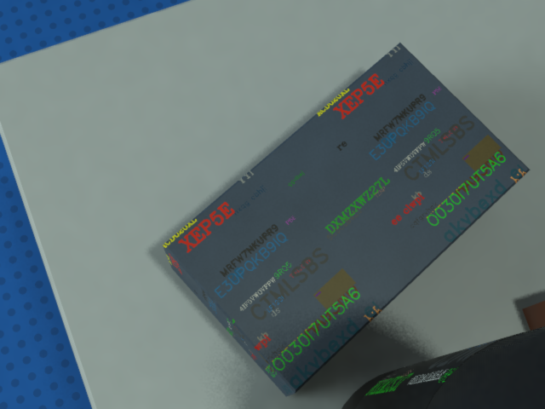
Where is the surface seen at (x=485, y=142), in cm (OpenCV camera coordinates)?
(8.3, -2.4, 30.6)

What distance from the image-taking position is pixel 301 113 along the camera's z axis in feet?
1.173

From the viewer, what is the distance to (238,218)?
29.3 centimetres

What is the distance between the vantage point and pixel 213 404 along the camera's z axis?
1.056 feet

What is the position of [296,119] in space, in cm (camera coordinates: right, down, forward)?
(1.1, -3.9, 35.7)

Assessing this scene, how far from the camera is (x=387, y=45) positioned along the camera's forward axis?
369 mm

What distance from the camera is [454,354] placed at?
0.698 ft

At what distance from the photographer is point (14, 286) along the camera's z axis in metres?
1.031

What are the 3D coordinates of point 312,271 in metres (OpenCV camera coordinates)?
(0.015, 0.025, 0.289)

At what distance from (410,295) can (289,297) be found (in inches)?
2.95

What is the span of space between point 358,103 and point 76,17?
91.8cm

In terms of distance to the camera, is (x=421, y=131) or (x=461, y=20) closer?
(x=421, y=131)

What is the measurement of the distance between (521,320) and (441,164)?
0.086 meters

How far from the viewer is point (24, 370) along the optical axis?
1004mm

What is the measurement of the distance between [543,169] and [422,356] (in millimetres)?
103

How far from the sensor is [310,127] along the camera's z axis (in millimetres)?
304

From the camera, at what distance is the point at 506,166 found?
0.303 metres

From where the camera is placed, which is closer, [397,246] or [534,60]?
[397,246]

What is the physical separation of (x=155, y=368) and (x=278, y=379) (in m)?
0.058

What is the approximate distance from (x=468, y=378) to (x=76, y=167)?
22.9 cm
